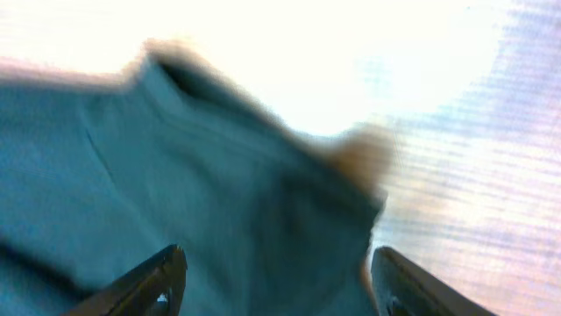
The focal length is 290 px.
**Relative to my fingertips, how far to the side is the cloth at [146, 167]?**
3.2 inches left

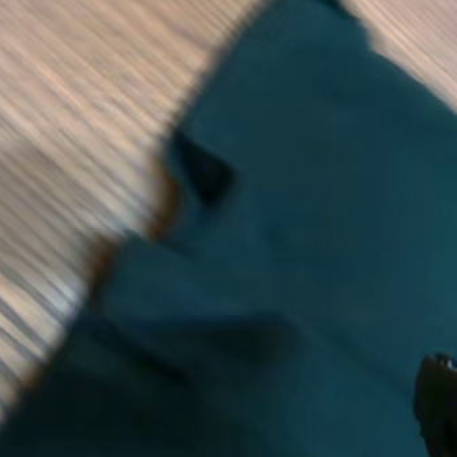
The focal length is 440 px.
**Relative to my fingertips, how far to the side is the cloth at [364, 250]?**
2.7 inches right

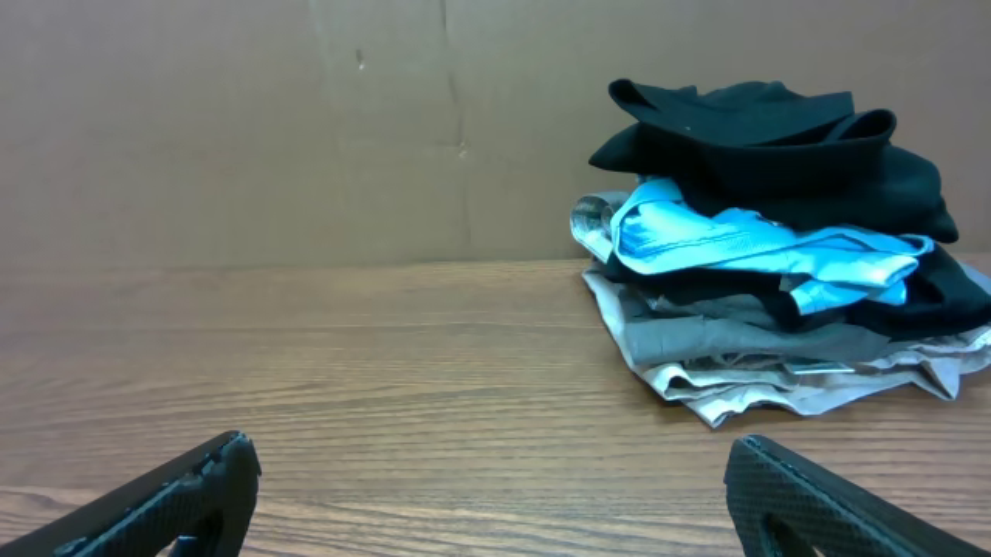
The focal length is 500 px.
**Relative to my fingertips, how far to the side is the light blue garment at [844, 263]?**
8.8 inches right

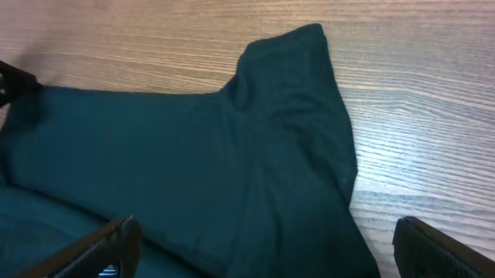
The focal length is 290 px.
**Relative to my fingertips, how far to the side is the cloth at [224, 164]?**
2.0 inches left

